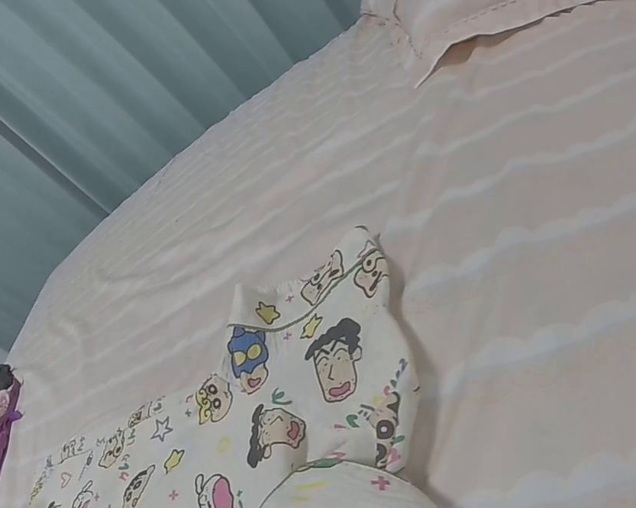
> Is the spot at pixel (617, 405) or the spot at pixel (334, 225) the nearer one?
The spot at pixel (617, 405).
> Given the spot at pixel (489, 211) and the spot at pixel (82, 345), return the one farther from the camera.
The spot at pixel (82, 345).
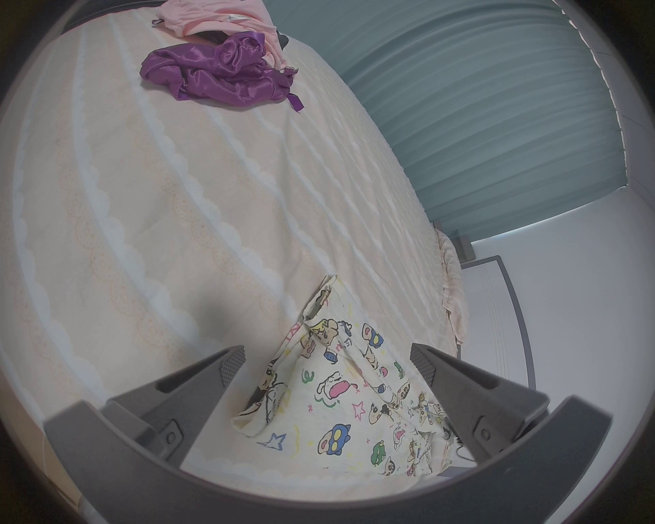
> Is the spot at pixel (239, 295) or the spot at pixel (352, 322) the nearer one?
The spot at pixel (239, 295).
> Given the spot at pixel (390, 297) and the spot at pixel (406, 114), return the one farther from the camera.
The spot at pixel (406, 114).
